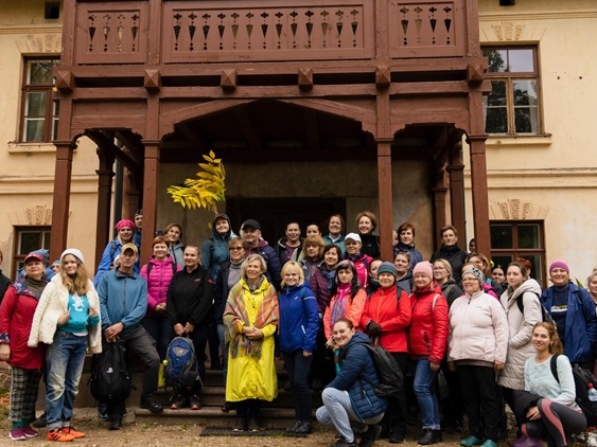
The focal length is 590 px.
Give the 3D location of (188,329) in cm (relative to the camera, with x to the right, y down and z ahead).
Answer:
(-120, 116, 635)

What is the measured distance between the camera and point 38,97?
11.7 metres

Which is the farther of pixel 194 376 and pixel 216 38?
pixel 216 38

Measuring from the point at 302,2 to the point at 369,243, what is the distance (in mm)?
3535

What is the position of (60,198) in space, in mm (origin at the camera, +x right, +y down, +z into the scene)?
(-3266, -341, 8095)

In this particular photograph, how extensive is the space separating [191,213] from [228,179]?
3.07 ft

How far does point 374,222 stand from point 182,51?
3608 millimetres

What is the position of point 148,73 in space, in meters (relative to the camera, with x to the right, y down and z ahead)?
(-2.03, -2.03, 8.01)

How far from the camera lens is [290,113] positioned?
9.31m

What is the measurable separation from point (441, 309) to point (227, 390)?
2306 millimetres

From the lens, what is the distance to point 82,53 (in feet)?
27.2

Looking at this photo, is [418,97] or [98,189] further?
[98,189]

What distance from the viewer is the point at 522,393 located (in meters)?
5.28

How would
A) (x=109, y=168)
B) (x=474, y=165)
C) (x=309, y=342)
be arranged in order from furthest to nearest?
(x=109, y=168)
(x=474, y=165)
(x=309, y=342)

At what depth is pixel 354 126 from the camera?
32.0 feet

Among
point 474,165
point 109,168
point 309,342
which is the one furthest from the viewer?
point 109,168

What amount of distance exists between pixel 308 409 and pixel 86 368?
2.79 m

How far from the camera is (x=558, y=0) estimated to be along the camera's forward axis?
438 inches

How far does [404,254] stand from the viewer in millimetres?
6446

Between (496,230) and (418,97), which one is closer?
(418,97)

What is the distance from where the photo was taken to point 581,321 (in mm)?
5722

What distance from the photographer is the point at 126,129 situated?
28.1ft

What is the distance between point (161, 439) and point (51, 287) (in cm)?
186
